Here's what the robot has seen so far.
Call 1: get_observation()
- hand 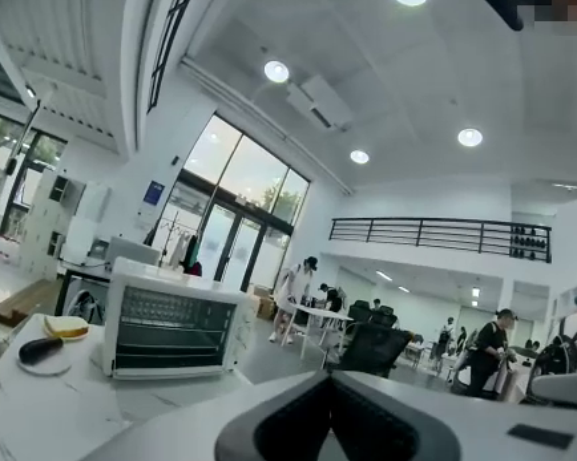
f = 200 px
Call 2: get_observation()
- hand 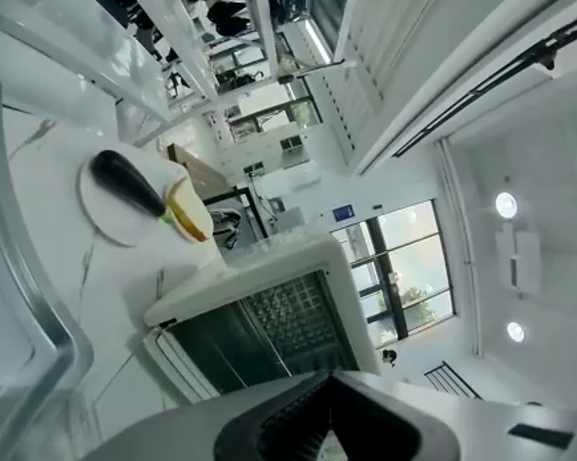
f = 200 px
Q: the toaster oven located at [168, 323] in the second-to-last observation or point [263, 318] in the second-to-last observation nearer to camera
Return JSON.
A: {"estimate": "toaster oven located at [168, 323] in the second-to-last observation"}
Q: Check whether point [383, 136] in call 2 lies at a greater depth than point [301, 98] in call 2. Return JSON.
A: {"estimate": false}
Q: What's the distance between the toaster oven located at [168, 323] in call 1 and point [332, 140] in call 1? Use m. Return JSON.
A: {"estimate_m": 5.87}
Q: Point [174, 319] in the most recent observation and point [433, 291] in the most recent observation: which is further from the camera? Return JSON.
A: {"estimate": "point [433, 291] in the most recent observation"}
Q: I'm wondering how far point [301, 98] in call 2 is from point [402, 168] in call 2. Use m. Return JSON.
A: {"estimate_m": 2.87}
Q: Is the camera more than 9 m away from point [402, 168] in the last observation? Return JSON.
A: {"estimate": false}
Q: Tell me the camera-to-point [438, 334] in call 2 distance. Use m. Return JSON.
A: {"estimate_m": 3.91}
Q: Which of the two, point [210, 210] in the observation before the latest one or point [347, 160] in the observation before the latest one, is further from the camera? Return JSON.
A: {"estimate": "point [347, 160] in the observation before the latest one"}
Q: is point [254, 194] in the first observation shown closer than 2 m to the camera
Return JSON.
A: {"estimate": false}
